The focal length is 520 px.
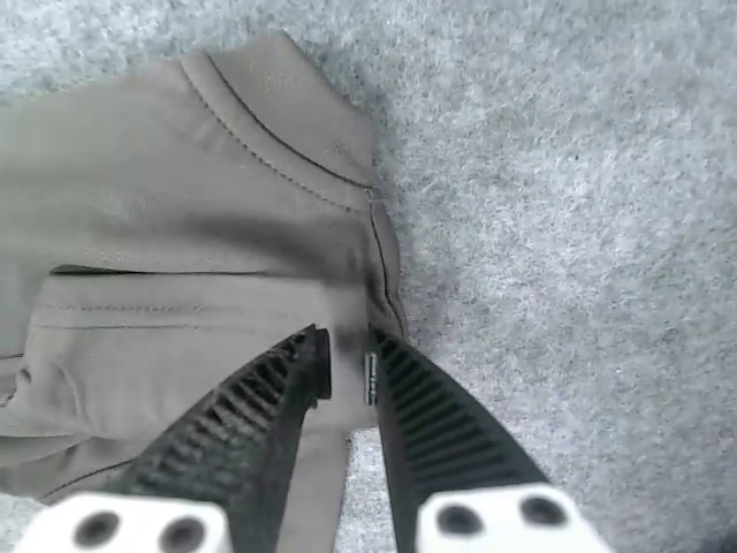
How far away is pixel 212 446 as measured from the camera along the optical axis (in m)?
0.091

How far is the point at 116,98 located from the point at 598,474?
0.214 metres

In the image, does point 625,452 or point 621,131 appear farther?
point 625,452

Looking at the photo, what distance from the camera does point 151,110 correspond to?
138 mm

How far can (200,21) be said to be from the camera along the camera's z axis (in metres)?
0.140

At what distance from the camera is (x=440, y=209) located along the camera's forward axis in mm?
160

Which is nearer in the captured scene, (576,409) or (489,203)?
(489,203)

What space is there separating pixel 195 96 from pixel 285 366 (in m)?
0.074

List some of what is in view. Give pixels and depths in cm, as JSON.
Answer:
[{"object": "olive shirt", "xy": [173, 232], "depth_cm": 15.2}]

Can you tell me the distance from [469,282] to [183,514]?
118 mm

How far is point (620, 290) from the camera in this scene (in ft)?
0.557

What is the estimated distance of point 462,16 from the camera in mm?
136

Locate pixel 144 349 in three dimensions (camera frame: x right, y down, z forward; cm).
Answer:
(-6.9, 2.5, 16.6)

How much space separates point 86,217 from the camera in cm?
15.3

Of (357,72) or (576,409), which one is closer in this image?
(357,72)

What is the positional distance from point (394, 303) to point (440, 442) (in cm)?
7.7

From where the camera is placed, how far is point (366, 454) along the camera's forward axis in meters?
0.210

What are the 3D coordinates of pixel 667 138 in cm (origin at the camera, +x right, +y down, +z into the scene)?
(8.6, -3.7, 14.7)
